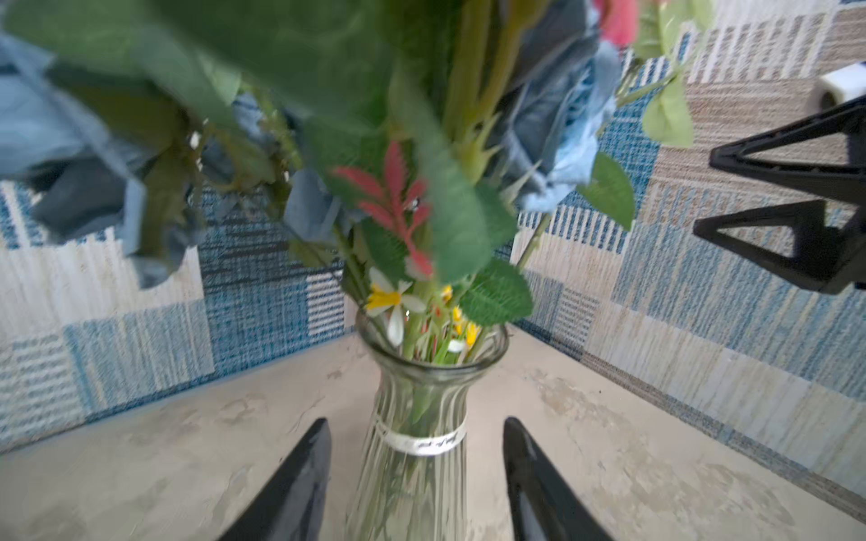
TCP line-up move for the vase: Left by 5 mm, down by 125 mm
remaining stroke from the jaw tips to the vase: 49 mm
